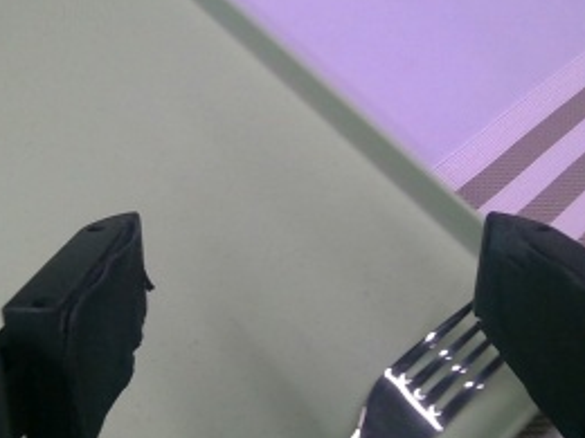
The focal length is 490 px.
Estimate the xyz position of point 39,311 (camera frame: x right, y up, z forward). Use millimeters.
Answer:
(-32, -12, 61)

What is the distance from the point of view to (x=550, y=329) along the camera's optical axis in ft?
0.256

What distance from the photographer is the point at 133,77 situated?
0.744 feet

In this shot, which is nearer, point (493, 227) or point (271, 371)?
point (493, 227)

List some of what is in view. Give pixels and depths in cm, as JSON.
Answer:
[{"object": "shiny tines", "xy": [426, 385], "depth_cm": 16.3}, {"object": "tray", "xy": [14, 113], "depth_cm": 21.3}]

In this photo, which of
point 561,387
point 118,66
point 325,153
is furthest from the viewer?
point 118,66

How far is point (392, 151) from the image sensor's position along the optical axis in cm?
20.0

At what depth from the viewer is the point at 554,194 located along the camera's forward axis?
208 millimetres

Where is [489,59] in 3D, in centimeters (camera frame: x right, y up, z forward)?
(9.8, 8.0, 24.8)

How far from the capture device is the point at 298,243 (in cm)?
18.8

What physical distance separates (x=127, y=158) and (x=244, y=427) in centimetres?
11.8

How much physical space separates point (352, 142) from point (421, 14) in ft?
0.334

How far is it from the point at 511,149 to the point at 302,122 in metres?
0.093

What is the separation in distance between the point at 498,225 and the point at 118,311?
68mm

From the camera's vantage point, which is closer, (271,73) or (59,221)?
(59,221)

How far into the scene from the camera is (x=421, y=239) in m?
0.191

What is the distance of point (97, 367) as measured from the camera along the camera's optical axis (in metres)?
0.070

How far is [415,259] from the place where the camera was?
0.614ft
